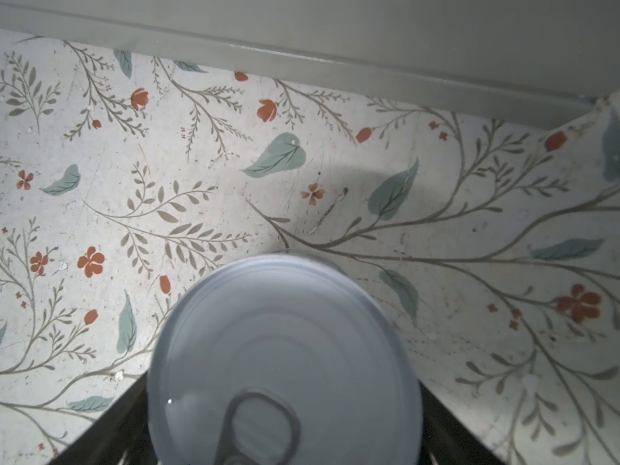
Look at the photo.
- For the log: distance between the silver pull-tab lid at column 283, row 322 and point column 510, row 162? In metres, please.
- It's about 0.129 metres.
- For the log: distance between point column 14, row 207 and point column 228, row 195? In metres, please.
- It's about 0.139 metres.
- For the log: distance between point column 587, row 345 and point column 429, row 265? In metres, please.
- It's about 0.070 metres.
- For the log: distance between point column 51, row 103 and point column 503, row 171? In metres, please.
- It's about 0.255 metres.
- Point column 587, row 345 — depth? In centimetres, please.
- Close to 12.9 centimetres.
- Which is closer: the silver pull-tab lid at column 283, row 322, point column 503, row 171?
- The silver pull-tab lid at column 283, row 322 is closer to the camera.
